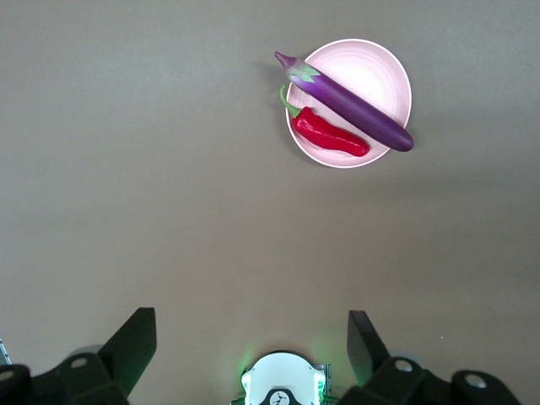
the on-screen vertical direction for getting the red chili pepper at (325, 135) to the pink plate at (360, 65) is up
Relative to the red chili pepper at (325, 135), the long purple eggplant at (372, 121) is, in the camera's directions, 6.6 cm to the right, 1.3 cm up and 3.3 cm back.
